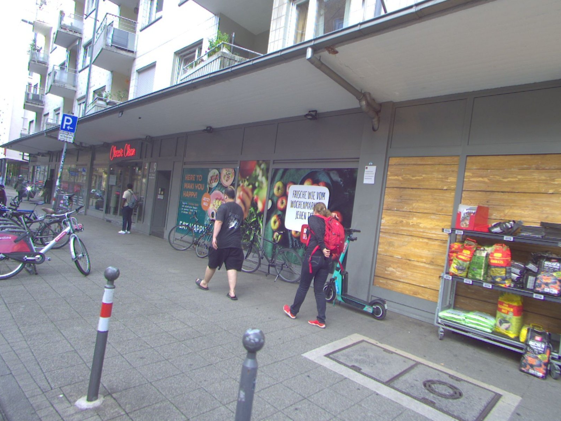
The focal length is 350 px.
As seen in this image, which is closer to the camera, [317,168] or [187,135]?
[317,168]

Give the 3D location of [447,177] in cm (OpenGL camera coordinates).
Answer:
(253, 48, -520)

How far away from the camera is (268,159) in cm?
807

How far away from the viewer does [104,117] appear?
1084cm

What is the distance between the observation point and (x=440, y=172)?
5.29m

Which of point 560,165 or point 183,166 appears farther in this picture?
point 183,166

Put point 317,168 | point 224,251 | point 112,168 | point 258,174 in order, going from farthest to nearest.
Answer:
point 112,168 → point 258,174 → point 317,168 → point 224,251

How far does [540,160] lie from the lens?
4.43m

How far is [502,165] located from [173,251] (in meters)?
7.73

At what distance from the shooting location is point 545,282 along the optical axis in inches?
148

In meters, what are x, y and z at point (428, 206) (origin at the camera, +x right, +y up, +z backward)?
(2.32, 0.05, -5.37)

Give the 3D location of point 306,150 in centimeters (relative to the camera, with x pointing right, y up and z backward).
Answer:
(55, 120, -724)

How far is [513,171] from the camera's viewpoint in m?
4.63

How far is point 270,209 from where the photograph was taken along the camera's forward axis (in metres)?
7.82

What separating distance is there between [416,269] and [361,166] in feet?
6.36

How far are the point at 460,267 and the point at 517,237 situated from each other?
71 cm

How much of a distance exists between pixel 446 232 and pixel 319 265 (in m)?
1.74

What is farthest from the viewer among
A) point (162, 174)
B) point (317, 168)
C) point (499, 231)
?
point (162, 174)

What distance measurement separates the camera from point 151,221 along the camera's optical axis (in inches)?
479

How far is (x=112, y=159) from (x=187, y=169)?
20.2ft

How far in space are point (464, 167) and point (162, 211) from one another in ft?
33.3

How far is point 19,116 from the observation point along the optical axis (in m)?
38.9

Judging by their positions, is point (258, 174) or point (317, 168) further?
point (258, 174)
